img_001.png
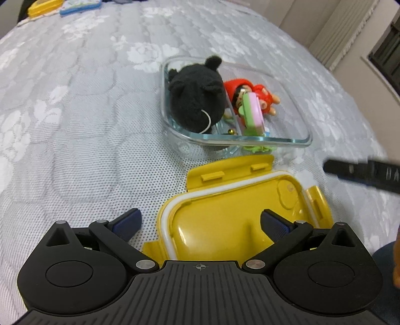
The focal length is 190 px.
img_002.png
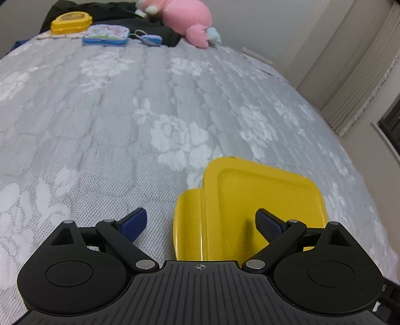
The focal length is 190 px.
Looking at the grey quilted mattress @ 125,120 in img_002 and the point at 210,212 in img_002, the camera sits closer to the point at 210,212 in img_002.
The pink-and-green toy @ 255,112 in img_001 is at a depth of 20 cm.
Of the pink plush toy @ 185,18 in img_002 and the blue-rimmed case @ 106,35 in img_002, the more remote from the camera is the pink plush toy.
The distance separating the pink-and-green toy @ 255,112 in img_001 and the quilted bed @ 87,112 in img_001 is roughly 20 cm.
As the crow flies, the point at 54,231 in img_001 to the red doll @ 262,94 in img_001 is 28 cm.
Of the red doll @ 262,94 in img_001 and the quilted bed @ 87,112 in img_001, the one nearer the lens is the quilted bed.
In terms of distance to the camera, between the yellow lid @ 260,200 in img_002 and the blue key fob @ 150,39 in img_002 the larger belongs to the blue key fob.
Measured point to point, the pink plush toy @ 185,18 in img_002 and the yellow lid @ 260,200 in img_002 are 86 cm apart.
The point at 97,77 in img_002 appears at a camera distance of 32 cm.
